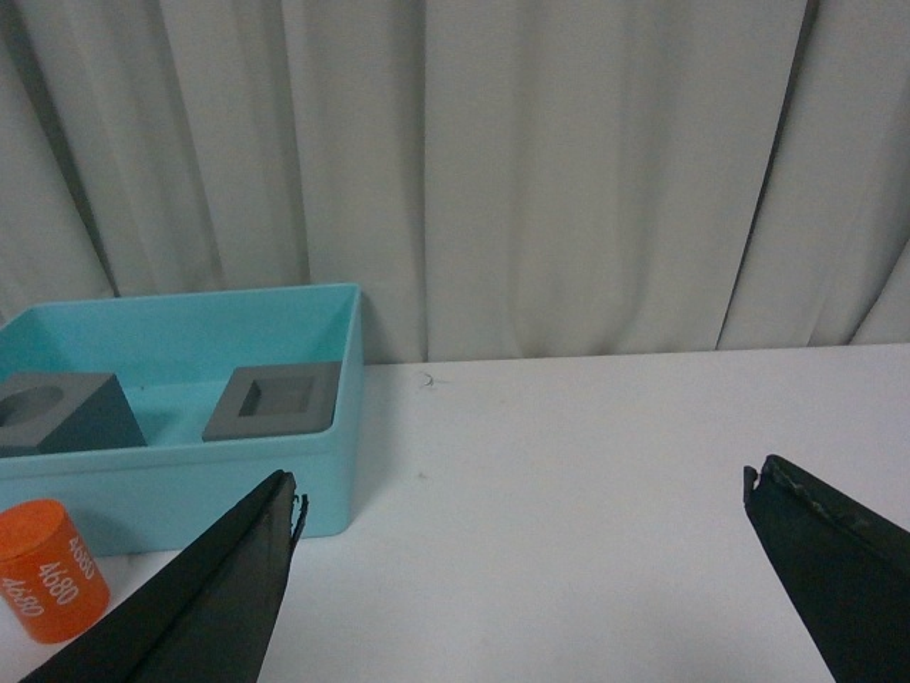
> After mirroring the image left-to-right, which would appear higher, the orange cylinder @ column 54, row 591 or the recessed cube @ column 266, row 399? Return JSON.
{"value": "the recessed cube"}
> If someone blew on the orange cylinder @ column 54, row 591 from the side facing the middle of the photo, which way would it drift in the image, right or left? Return JSON.
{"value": "left"}
> Scanning the image right to left, which of the recessed cube @ column 266, row 399 or the orange cylinder @ column 54, row 591 would the arm reach last? Return JSON.
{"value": "the orange cylinder"}
> For a loop over y counting down from height-1 in top-left-origin pixel coordinates, which is reached first, the recessed cube @ column 266, row 399 or the orange cylinder @ column 54, row 591? Return JSON.
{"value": "the orange cylinder"}
